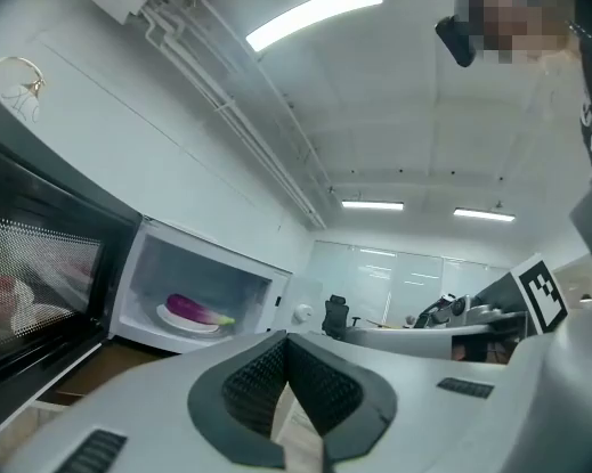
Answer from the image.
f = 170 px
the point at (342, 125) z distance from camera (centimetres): 275.9
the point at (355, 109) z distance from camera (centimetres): 240.6
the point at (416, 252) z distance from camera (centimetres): 353.6
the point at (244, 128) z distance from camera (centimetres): 226.9
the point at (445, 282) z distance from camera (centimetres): 298.2
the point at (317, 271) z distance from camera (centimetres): 444.2
